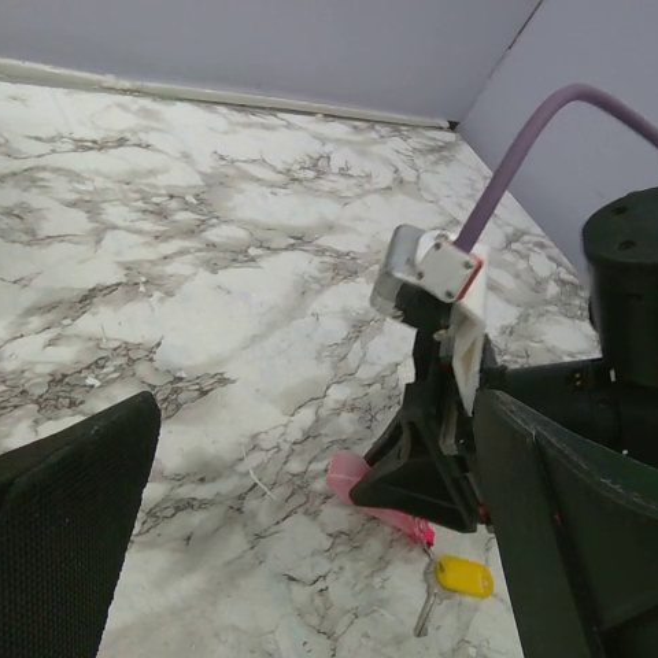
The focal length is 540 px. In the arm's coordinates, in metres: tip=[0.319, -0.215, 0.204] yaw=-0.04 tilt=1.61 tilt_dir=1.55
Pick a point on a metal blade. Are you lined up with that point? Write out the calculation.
Metal blade: at (428, 605)
Where the gripper would land if it went straight down: (168, 600)
Gap right in the image ≈ 0.161 m
Gap up in the image ≈ 0.017 m
Image right, in the arm's axes = (cos(yaw), sin(yaw)) = (cos(-0.04), sin(-0.04)) = (0.999, -0.040)
Image up, in the arm's axes = (-sin(yaw), cos(yaw)) = (0.040, 0.999)
Move = gap right × image right + gap up × image up = 0.161 × (0.999, -0.040) + 0.017 × (0.040, 0.999) = (0.162, 0.011) m
New position = tip + move = (0.319, -0.215) + (0.162, 0.011) = (0.481, -0.204) m
Distance to move = √(0.162² + 0.011²) = 0.162 m
Lined up (within 0.02 m)? 0.162 ≥ 0.02, so no
